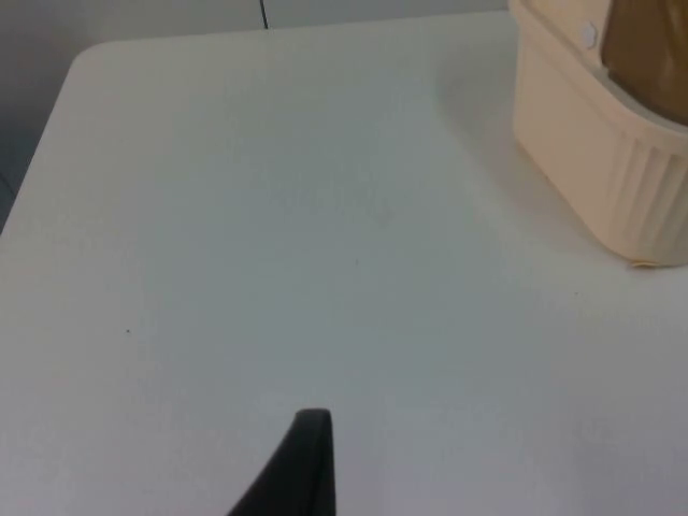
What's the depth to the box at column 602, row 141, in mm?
447 mm
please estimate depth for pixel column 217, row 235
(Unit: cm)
53.5 cm
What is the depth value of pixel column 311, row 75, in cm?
68.2 cm
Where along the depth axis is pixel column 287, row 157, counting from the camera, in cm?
59.7 cm
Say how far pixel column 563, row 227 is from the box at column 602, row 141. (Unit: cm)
8.8 cm
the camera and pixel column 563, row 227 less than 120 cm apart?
Yes
